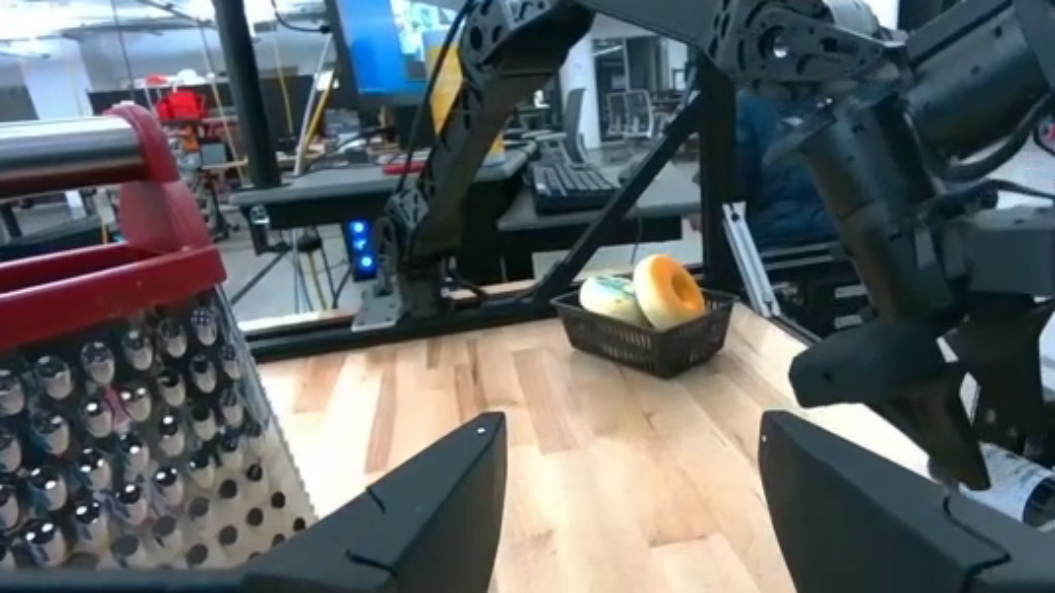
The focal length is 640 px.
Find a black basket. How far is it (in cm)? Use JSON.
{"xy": [662, 353], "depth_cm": 55.5}
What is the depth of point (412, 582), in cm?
6.2
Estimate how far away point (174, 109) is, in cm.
433.2
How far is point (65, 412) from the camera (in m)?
0.207
